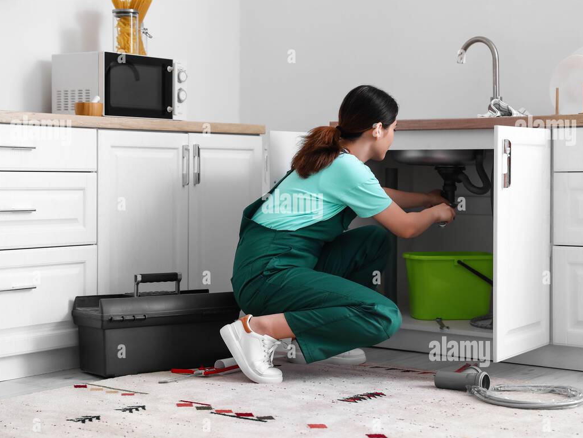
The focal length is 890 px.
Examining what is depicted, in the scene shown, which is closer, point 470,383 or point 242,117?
point 470,383

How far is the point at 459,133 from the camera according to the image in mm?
2992

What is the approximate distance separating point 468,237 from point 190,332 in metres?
1.29

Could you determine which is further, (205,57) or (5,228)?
(205,57)

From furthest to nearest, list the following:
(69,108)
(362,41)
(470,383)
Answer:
1. (362,41)
2. (69,108)
3. (470,383)

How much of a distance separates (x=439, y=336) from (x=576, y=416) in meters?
0.92

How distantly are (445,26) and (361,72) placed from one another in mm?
455

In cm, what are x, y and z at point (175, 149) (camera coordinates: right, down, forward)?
(-42, -25, 324)

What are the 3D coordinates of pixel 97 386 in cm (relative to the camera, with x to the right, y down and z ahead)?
(-58, 50, 264)

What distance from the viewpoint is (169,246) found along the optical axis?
325 cm

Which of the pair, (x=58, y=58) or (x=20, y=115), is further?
(x=58, y=58)

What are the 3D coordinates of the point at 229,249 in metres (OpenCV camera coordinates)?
(-0.24, 0.12, 3.45)

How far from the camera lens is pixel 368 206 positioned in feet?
9.00

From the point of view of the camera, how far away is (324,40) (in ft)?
13.9

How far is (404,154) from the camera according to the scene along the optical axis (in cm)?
314

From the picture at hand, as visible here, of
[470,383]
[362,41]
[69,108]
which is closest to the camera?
[470,383]

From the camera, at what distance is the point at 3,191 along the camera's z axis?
9.02 feet

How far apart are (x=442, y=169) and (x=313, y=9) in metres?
1.36

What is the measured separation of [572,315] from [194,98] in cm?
213

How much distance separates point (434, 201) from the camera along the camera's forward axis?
3.07 m

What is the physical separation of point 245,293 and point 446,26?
1661 mm

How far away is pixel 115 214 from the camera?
10.1 feet

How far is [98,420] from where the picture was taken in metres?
2.22
